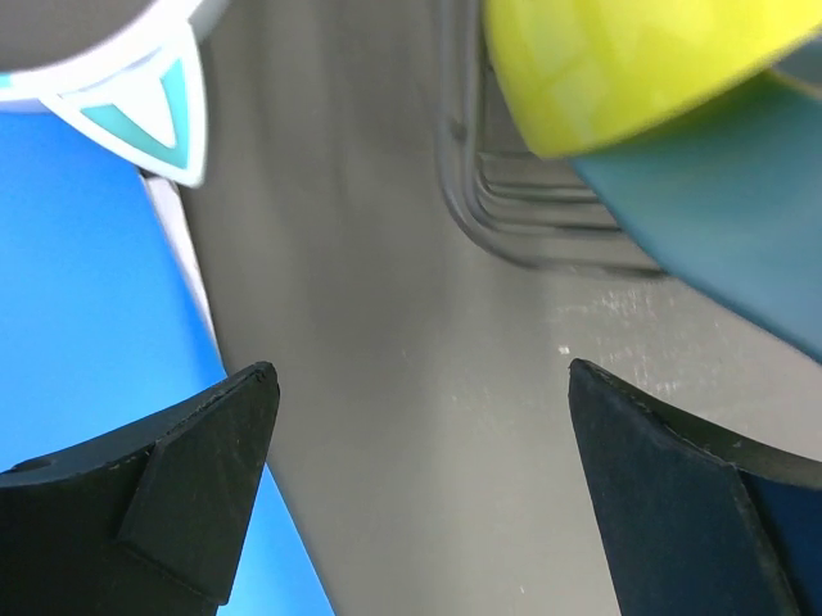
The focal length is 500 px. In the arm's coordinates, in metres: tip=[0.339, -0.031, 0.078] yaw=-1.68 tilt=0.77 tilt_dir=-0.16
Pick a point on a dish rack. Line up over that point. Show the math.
Dish rack: pixel (523, 205)
Going straight down, the gripper lands at: (415, 339)
Gap right in the image ≈ 0.043 m
Gap up in the image ≈ 0.054 m
Image right, in the arm's axes = (cos(yaw), sin(yaw)) = (cos(-1.68), sin(-1.68)) = (-0.109, -0.994)
Image up, in the arm's axes = (-sin(yaw), cos(yaw)) = (0.994, -0.109)
Move = gap right × image right + gap up × image up = 0.043 × (-0.109, -0.994) + 0.054 × (0.994, -0.109) = (0.049, -0.049) m
Goal = tip + move = (0.339, -0.031) + (0.049, -0.049) = (0.388, -0.080) m
Distance to move = √(0.049² + (-0.049)²) = 0.069 m
Lined up before the move (within 0.02 m)? 0.069 ≥ 0.02, so no
